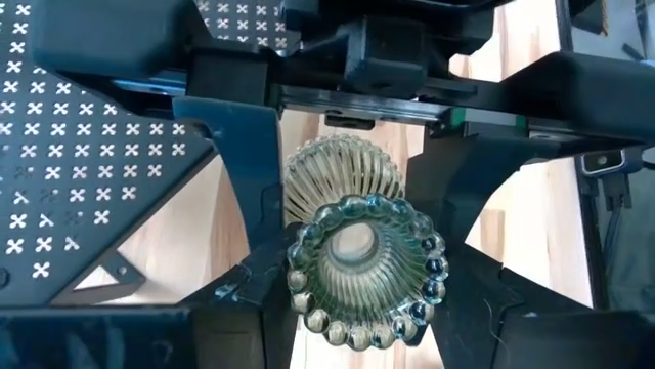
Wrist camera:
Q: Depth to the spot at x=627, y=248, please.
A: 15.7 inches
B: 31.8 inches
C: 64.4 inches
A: A
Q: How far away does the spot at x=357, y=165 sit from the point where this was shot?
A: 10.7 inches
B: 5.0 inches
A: B
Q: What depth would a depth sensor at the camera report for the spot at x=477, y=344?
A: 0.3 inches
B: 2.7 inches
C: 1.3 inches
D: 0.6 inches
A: B
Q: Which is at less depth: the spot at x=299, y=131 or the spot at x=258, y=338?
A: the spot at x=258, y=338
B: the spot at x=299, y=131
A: A
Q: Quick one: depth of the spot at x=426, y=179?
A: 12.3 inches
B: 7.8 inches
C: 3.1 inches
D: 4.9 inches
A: D
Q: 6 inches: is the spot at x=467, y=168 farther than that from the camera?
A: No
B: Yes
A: A
